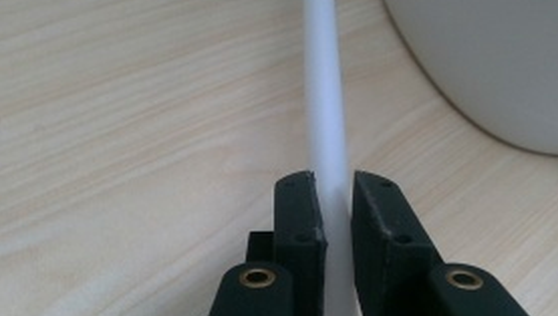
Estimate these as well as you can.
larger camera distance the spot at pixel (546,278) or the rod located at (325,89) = The spot at pixel (546,278)
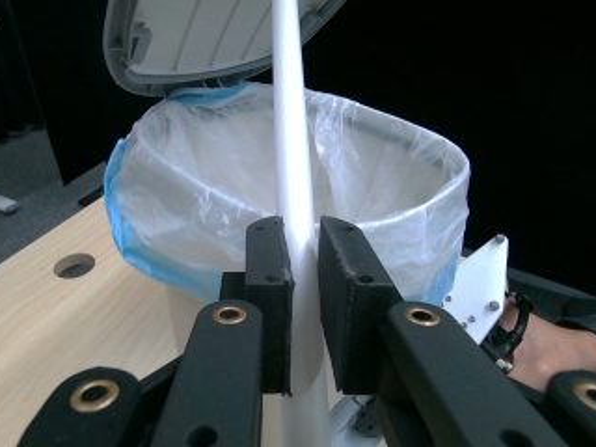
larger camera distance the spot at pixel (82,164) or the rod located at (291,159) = The spot at pixel (82,164)
